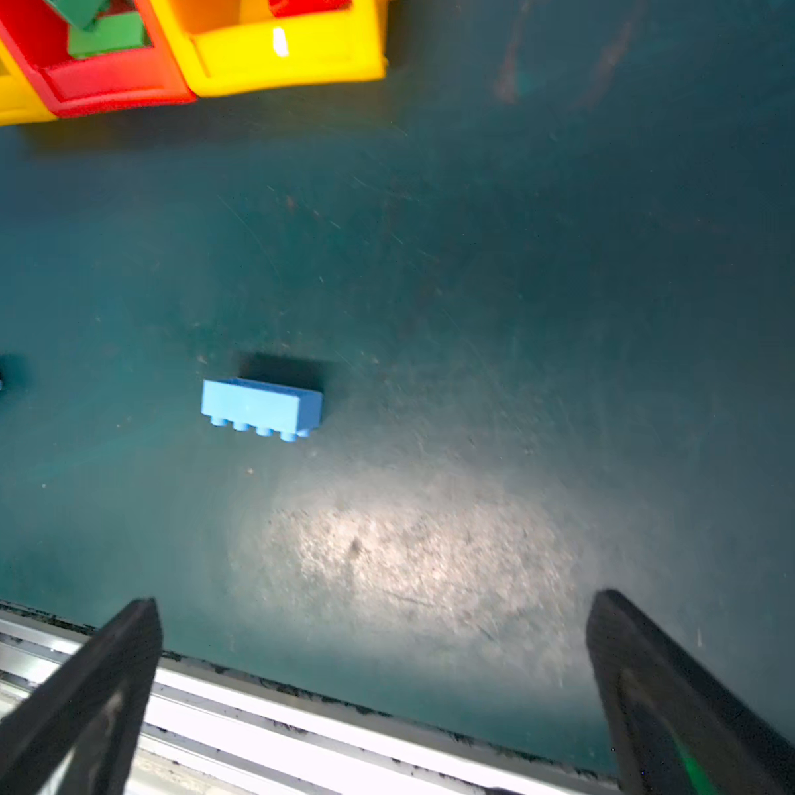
From the viewpoint of the camera, is the yellow bin at [238, 51] to the right or left of the green brick at [118, 31]? Return JSON.
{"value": "right"}
Right or left: which way would the blue lego at [238, 401] need to move to be horizontally centred in the frame? Return JSON.
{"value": "right"}
Should the blue lego at [238, 401] go down or up in the frame in order to reach the green brick at [118, 31]? Return JSON.
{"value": "up"}
To reach the yellow bin at [238, 51], which vertical direction in the picture must the blue lego at [238, 401] travel? Return JSON.
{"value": "up"}
